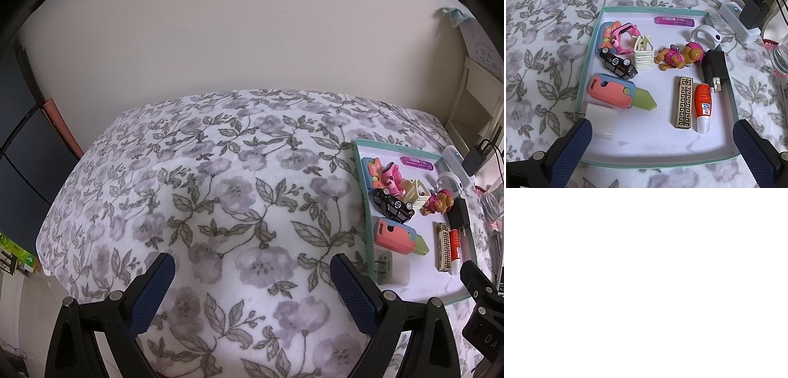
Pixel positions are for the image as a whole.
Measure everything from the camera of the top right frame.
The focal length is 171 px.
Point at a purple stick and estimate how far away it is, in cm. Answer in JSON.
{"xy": [674, 20], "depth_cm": 34.6}
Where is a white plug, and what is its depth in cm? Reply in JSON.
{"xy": [603, 119], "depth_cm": 20.4}
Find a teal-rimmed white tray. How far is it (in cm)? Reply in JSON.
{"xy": [730, 93], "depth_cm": 25.1}
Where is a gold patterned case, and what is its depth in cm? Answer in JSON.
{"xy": [683, 102], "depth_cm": 24.4}
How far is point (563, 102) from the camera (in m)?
0.243
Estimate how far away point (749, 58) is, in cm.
32.8
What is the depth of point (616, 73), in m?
0.254
